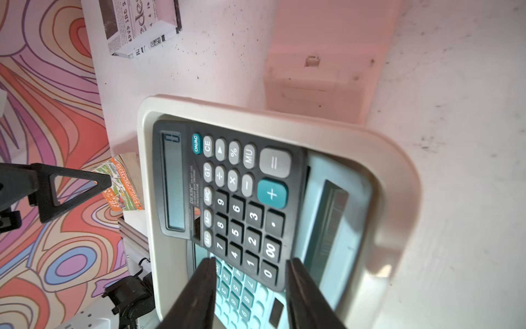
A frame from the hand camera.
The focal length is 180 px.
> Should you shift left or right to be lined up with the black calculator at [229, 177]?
left
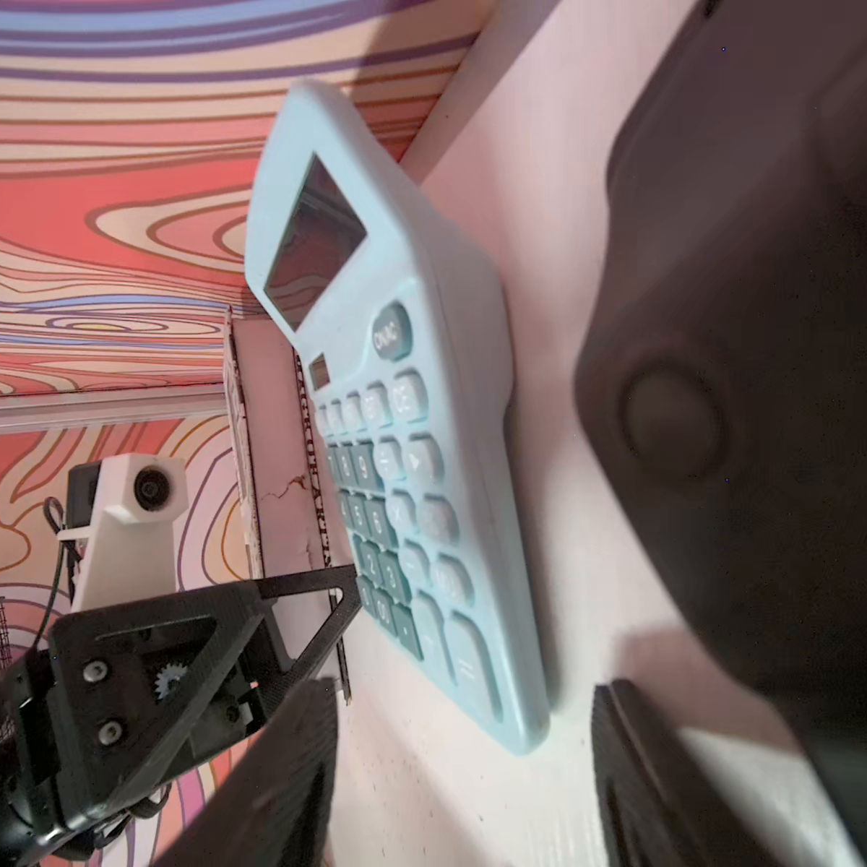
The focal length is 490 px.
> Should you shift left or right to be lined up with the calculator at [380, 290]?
left
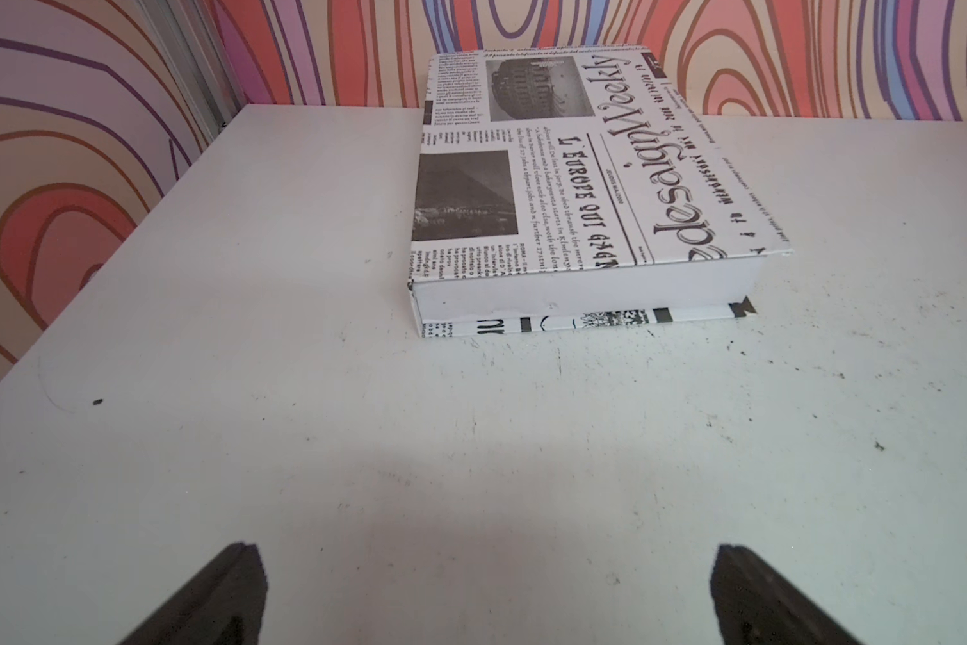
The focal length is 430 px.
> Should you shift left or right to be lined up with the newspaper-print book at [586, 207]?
right
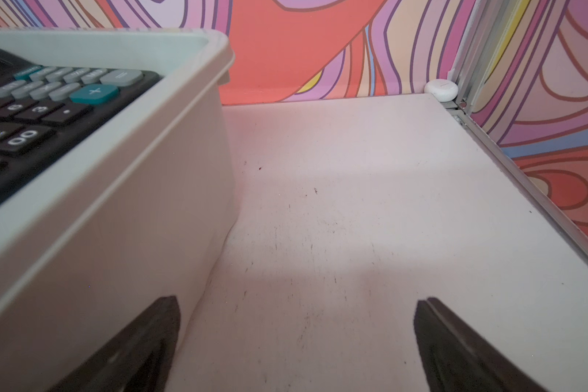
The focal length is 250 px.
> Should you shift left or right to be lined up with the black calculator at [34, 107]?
left
